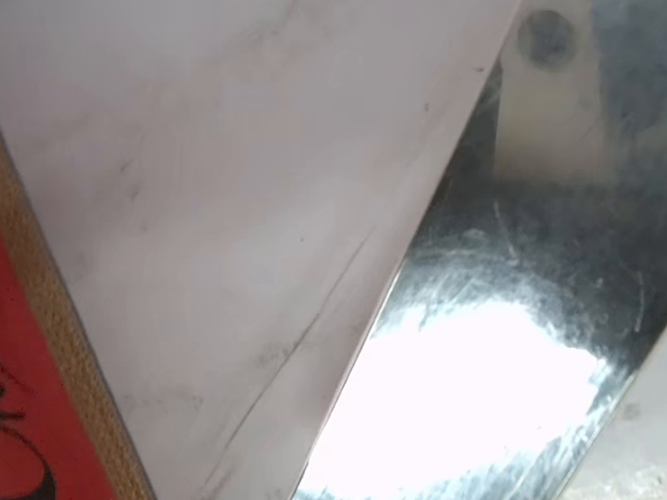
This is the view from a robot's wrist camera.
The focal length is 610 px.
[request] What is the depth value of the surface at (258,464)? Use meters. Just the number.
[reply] 0.21
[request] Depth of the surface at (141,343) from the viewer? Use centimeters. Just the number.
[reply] 22
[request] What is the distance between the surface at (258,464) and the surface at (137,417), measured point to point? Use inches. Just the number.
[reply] 2
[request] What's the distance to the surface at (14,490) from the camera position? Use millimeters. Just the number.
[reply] 201
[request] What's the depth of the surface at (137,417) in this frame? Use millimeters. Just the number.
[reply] 228
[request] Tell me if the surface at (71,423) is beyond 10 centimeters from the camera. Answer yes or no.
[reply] yes
